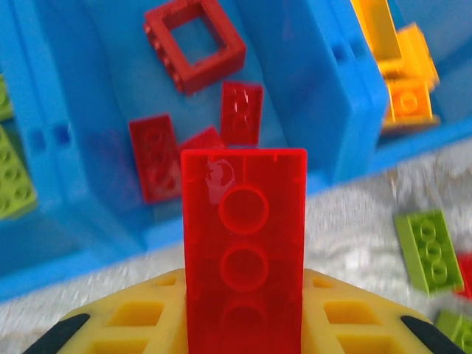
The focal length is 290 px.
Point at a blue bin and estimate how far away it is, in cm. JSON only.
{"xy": [84, 73], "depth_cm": 17.5}
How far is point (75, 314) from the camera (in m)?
0.063
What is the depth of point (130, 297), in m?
0.070
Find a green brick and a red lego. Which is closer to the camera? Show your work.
Green brick: at (430, 257), depth ≈ 23.2 cm
Red lego: at (245, 195), depth ≈ 7.0 cm
Compare the depths: 7.0 < 23.2
Answer: red lego
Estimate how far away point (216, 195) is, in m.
0.071
